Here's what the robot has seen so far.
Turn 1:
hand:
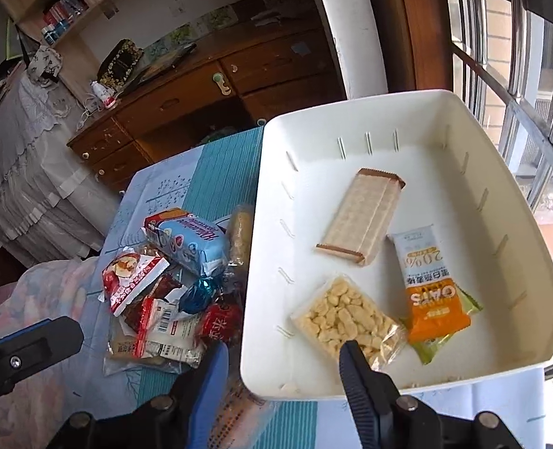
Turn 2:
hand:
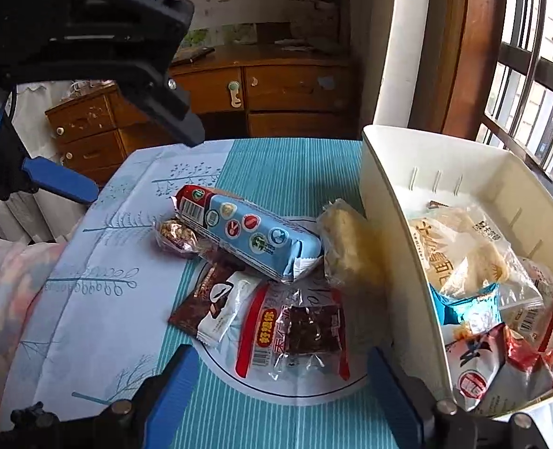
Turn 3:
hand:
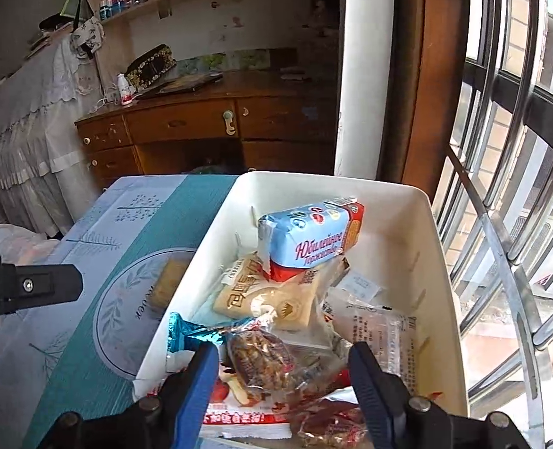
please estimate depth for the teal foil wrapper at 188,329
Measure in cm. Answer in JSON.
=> {"value_cm": 22.1}
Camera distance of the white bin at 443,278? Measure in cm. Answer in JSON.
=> {"value_cm": 23.8}
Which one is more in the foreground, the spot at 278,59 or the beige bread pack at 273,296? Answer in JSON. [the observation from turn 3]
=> {"value": "beige bread pack at 273,296"}
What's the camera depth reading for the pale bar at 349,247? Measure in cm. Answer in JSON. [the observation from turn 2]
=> {"value_cm": 22.5}
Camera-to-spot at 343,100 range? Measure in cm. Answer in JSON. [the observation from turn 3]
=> {"value_cm": 59.0}
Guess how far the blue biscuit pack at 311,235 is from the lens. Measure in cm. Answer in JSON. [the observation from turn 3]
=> {"value_cm": 28.2}
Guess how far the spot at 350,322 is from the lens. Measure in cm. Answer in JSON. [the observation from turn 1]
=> {"value_cm": 22.7}
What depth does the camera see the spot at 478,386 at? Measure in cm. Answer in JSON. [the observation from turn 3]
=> {"value_cm": 26.2}
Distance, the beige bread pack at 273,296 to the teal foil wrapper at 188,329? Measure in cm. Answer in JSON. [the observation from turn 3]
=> {"value_cm": 8.3}
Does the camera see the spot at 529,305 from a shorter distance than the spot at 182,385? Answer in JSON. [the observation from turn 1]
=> {"value": false}
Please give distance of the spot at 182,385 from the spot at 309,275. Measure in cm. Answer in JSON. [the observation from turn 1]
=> {"value_cm": 23.1}
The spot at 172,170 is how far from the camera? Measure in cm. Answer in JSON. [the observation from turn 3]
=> {"value_cm": 139.7}
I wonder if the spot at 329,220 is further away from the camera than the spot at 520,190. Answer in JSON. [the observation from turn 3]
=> {"value": false}
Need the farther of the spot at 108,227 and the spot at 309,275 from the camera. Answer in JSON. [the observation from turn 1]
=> {"value": "spot at 108,227"}
